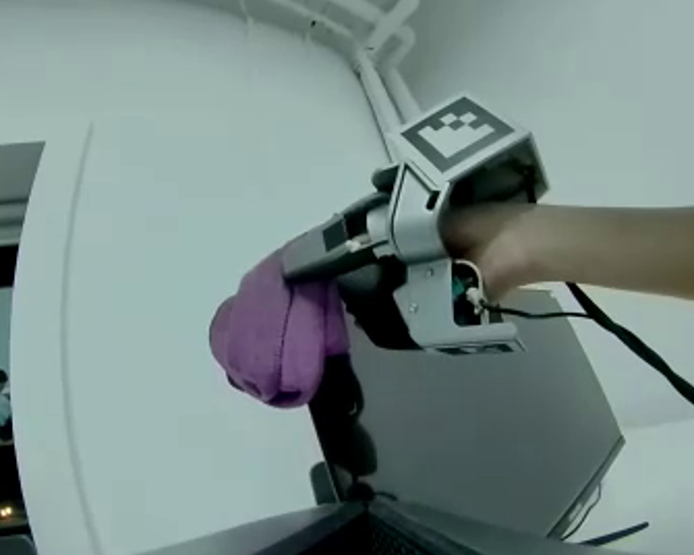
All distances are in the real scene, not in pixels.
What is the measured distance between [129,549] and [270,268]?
54.7 cm

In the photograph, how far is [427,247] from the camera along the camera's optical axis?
0.553 feet

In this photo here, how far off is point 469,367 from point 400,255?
0.797ft

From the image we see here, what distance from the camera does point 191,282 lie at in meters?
0.646

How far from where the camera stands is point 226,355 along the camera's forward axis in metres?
0.230

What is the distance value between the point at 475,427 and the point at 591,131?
46.84 inches

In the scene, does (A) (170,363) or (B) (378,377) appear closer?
(B) (378,377)

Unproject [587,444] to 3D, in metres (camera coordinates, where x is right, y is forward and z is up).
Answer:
(0.394, 0.374, -0.256)

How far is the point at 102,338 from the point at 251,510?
428 millimetres

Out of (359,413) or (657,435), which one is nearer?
(359,413)

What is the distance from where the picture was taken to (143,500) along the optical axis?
400 mm

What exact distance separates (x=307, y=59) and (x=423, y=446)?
1.670 metres

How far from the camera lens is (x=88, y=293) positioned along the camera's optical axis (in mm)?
525

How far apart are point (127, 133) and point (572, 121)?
4.644 ft

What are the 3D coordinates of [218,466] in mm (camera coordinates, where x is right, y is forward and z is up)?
(-247, 490, -339)

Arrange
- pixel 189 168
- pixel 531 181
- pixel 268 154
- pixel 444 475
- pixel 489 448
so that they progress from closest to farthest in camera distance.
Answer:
pixel 531 181 → pixel 444 475 → pixel 489 448 → pixel 189 168 → pixel 268 154

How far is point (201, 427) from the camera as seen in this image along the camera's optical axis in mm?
514

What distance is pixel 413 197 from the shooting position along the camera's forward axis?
17.5 cm

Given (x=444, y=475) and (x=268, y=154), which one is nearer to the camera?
(x=444, y=475)

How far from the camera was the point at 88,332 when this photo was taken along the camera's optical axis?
49.3 cm

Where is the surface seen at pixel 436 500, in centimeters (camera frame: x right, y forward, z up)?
(7.9, 22.7, -19.8)

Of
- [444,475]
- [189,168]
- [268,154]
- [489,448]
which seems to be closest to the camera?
[444,475]

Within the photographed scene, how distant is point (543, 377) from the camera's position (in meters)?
0.420
